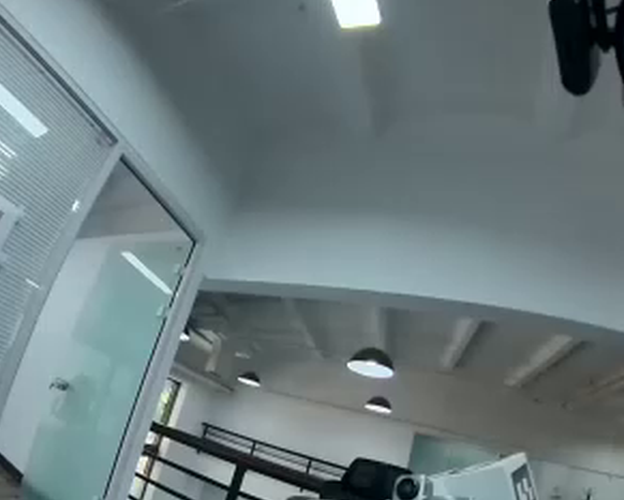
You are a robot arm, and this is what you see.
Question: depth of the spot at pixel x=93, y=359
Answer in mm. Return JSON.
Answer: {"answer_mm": 2028}

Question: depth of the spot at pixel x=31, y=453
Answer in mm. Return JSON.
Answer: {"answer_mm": 1627}

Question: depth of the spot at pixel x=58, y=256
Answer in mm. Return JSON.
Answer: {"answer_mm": 1309}

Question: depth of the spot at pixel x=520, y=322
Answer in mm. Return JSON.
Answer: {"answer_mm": 1875}

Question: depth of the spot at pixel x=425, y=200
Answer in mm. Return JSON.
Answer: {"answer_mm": 2438}

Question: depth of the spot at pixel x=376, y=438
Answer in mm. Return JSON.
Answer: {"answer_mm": 5583}

